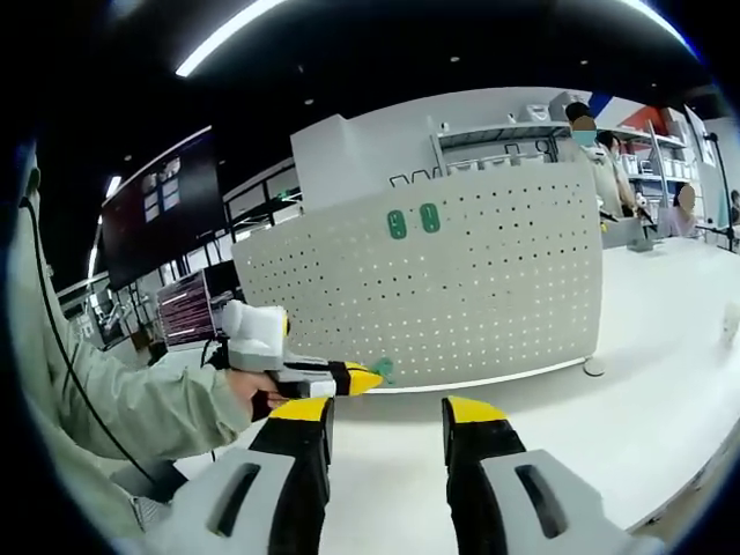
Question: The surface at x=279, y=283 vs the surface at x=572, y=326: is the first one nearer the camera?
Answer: no

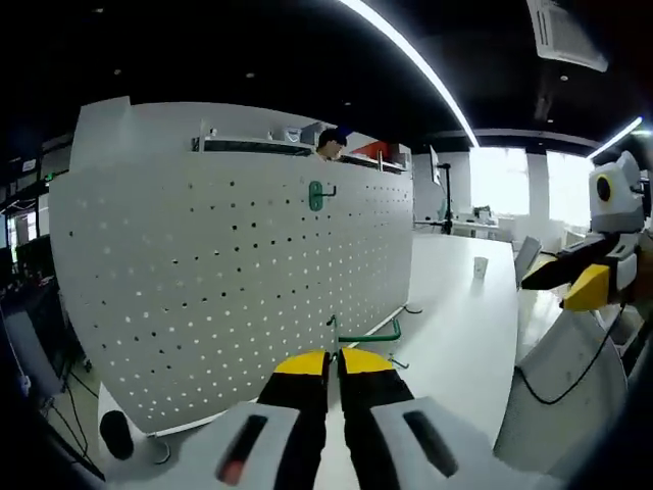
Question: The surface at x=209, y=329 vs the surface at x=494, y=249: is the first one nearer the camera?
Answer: yes

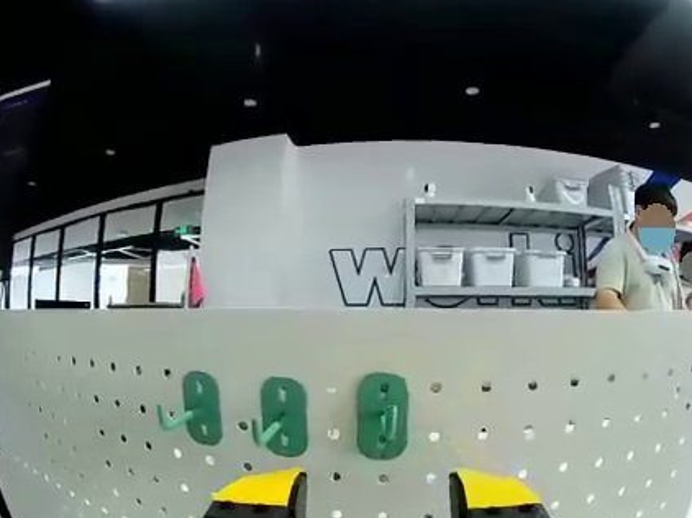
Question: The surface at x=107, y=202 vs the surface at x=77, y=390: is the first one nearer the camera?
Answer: no

